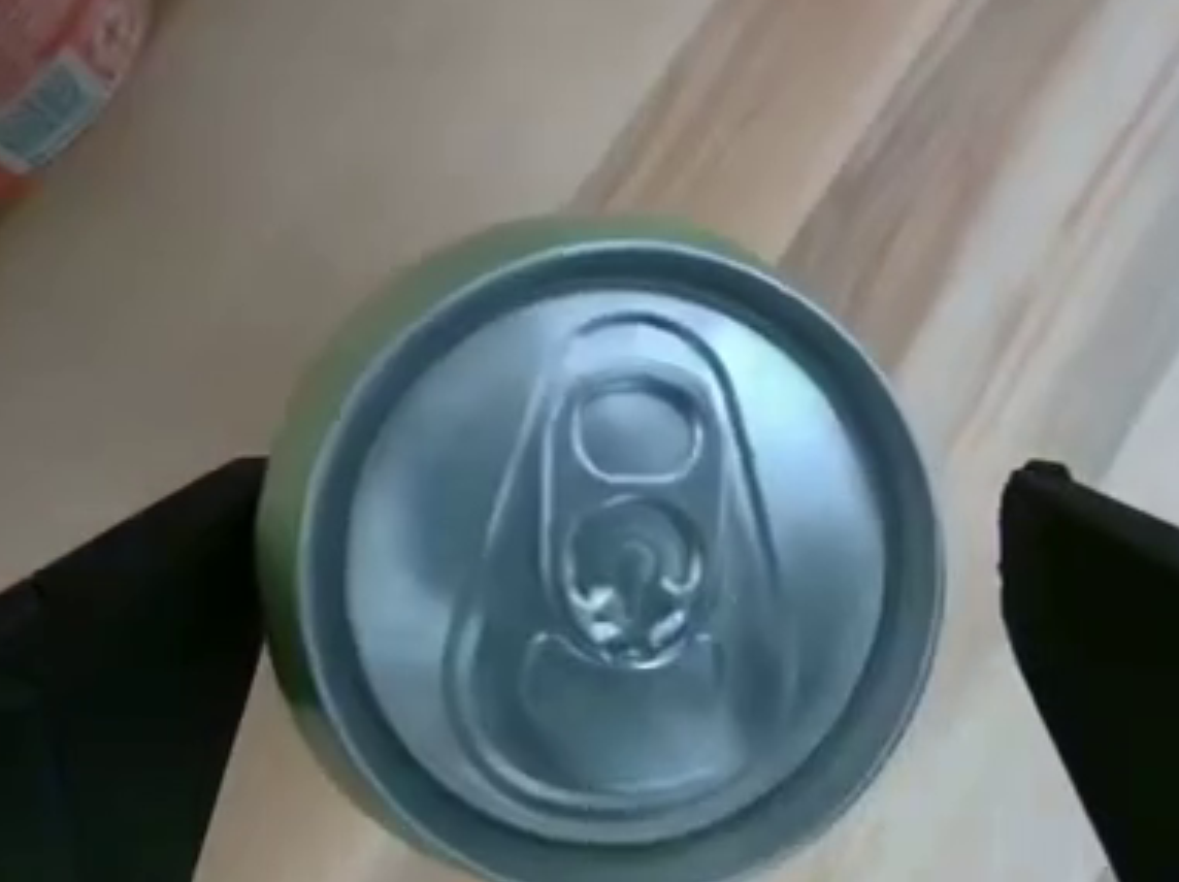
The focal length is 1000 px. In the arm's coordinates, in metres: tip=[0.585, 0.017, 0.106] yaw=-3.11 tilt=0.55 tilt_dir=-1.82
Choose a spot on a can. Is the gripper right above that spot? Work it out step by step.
Can: pixel (604, 546)
Going straight down, the gripper lands at: (643, 508)
Offset right in the image ≈ -0.010 m
Offset up in the image ≈ -0.003 m
Image right, in the arm's axes = (cos(yaw), sin(yaw)) = (cos(-3.11), sin(-3.11)) = (-1.000, -0.032)
Image up, in the arm's axes = (-sin(yaw), cos(yaw)) = (0.032, -1.000)
Move = offset right * image right + offset up * image up = -0.010 * (-1.000, -0.032) + (-0.003) * (0.032, -1.000) = (0.010, 0.003) m
Goal = tip + move = (0.585, 0.017) + (0.010, 0.003) = (0.595, 0.020) m
Length of the move = sqrt(0.010^2 + 0.003^2) = 0.010 m
Lined up (within 0.02 m)? 0.010 < 0.02, so yes
